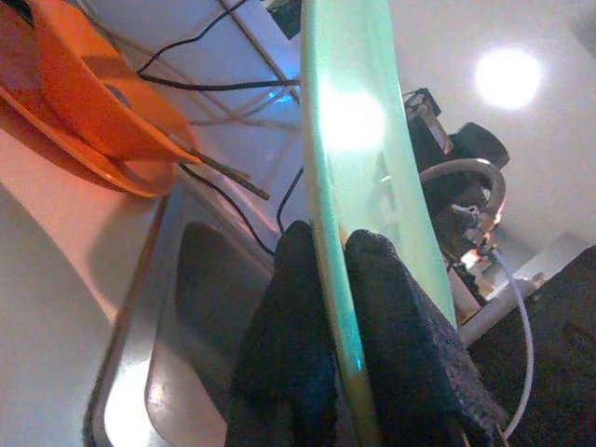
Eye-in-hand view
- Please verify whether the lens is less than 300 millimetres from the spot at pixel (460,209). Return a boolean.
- false
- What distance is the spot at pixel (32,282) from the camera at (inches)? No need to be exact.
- Roughly 6 inches from the viewpoint.
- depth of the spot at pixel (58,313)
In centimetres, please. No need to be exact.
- The spot at pixel (58,313) sits about 17 centimetres away.
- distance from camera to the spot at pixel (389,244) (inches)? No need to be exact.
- 3 inches or so.
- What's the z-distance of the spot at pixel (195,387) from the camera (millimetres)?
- 210 millimetres or so.
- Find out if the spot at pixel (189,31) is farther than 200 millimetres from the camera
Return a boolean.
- true
